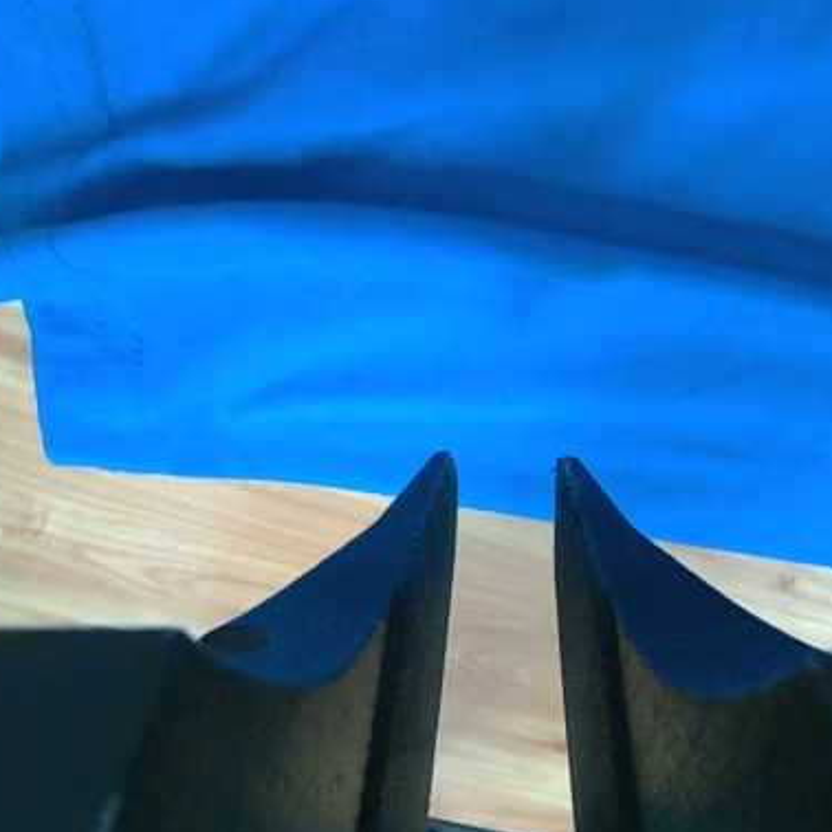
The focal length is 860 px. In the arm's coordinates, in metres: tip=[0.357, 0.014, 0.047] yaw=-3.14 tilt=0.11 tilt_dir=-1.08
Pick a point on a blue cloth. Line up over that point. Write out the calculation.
Blue cloth: pixel (742, 166)
Going straight down, the gripper lands at: (514, 340)
Offset right in the image ≈ 0.036 m
Offset up in the image ≈ 0.045 m
Image right, in the arm's axes = (cos(yaw), sin(yaw)) = (cos(-3.14), sin(-3.14)) = (-1.000, -0.002)
Image up, in the arm's axes = (-sin(yaw), cos(yaw)) = (0.002, -1.000)
Move = offset right × image right + offset up × image up = 0.036 × (-1.000, -0.002) + 0.045 × (0.002, -1.000) = (-0.036, -0.045) m
Target = tip + move = (0.357, 0.014) + (-0.036, -0.045) = (0.321, -0.031) m
Distance to move = √((-0.036)² + (-0.045)²) = 0.058 m
Already lined up (within 0.02 m)? 0.058 ≥ 0.02, so no
